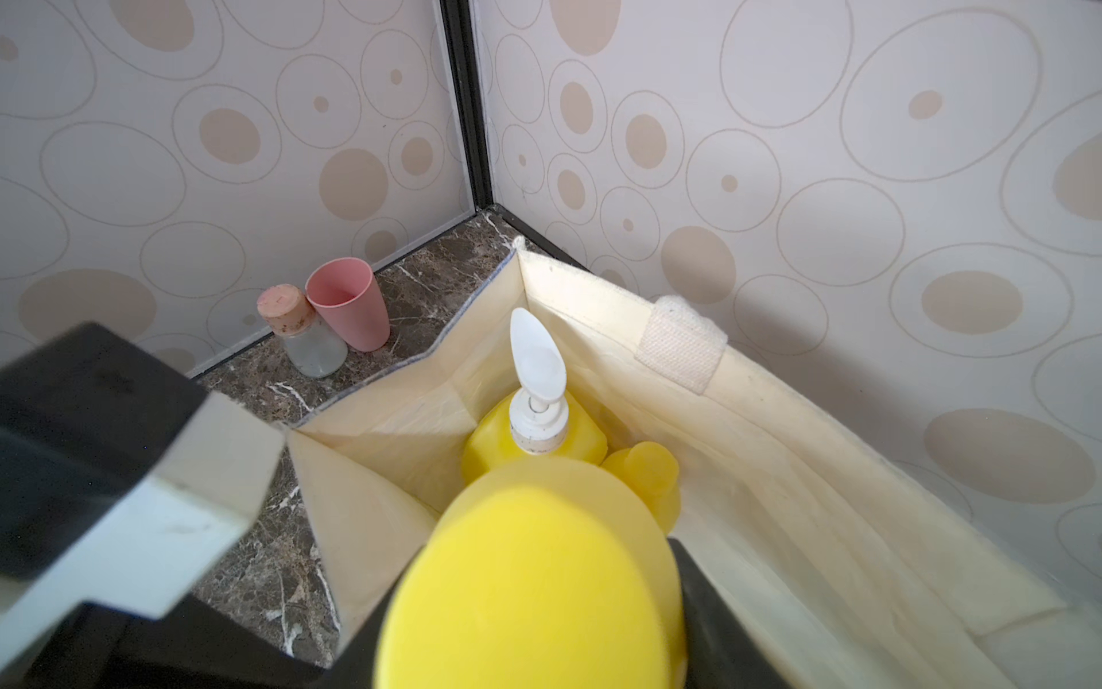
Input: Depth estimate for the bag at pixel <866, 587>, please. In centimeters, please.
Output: 18 cm
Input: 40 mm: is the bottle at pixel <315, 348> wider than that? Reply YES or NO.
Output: YES
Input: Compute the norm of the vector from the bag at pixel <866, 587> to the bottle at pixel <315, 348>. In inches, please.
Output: 21 in
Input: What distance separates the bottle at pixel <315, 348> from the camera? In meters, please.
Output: 0.48 m
